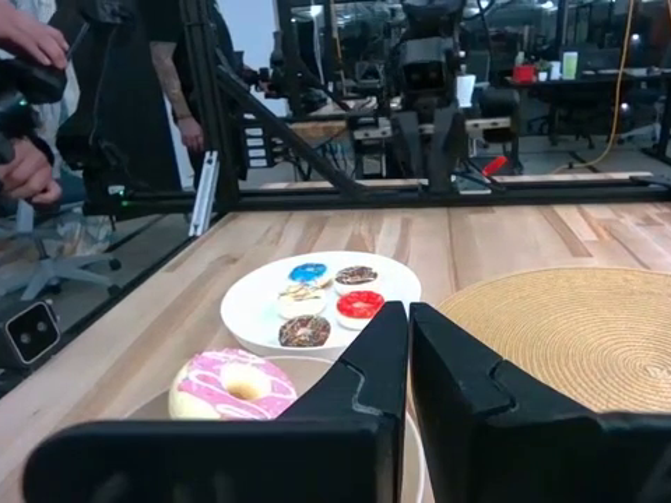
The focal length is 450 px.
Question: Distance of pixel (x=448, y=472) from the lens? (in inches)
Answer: 3 in

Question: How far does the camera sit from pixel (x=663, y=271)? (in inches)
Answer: 18 in

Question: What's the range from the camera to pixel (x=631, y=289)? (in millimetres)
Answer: 437 mm

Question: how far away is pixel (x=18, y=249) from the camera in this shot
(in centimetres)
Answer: 244 cm

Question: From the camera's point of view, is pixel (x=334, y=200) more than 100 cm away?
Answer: No

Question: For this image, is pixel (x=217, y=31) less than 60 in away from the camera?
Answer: Yes

